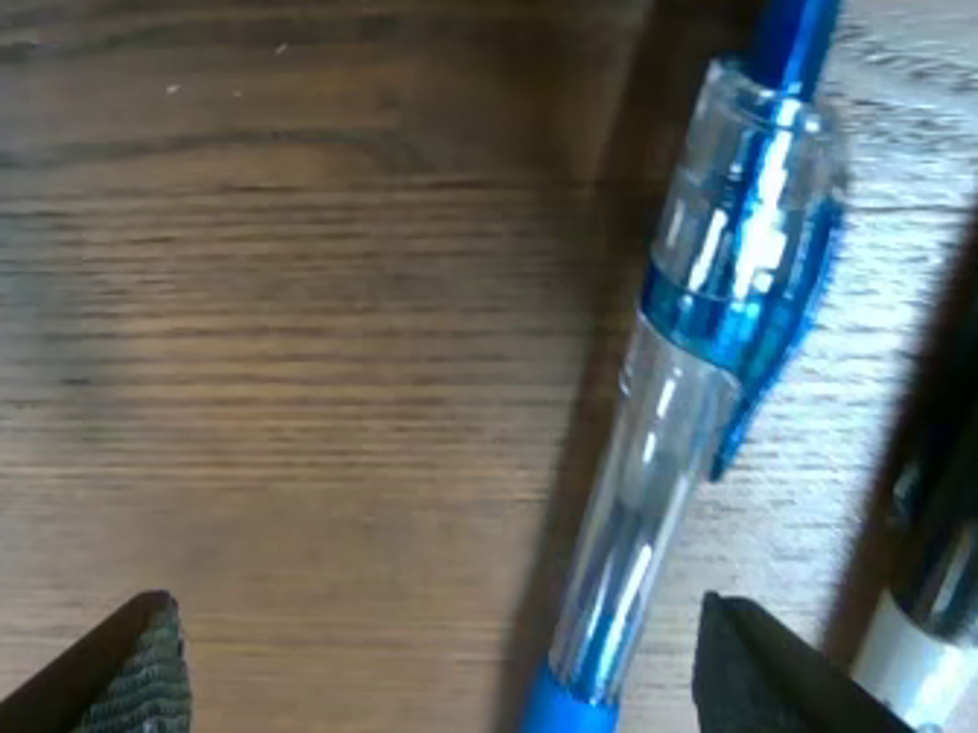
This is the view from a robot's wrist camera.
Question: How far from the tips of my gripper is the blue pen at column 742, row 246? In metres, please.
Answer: 0.049

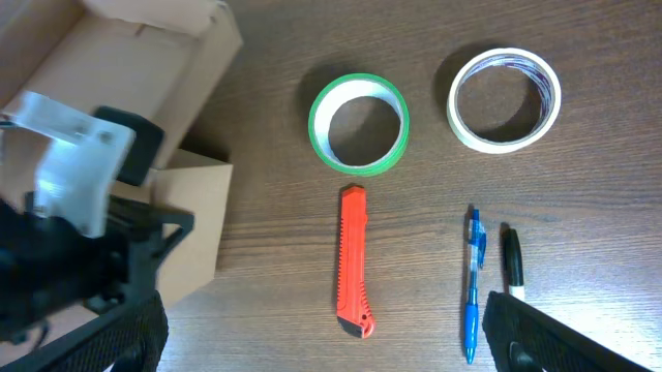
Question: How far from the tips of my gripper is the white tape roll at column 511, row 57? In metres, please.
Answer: 0.300

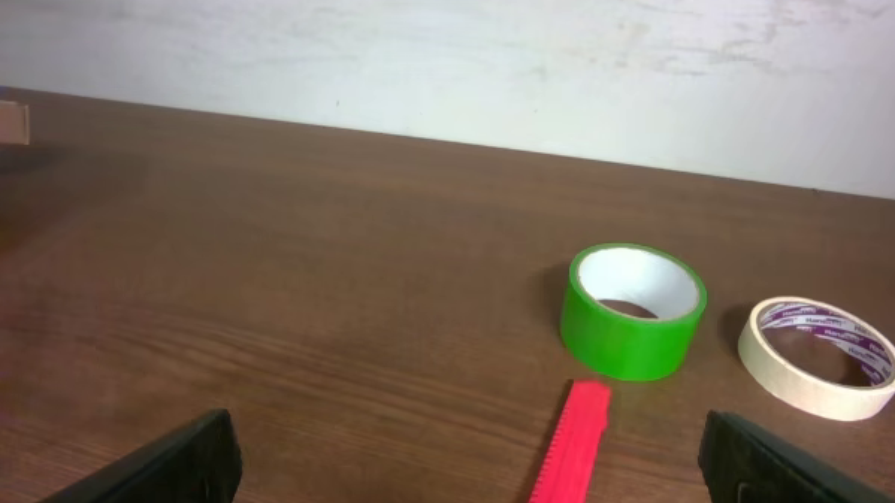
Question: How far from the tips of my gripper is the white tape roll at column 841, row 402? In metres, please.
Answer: 0.299

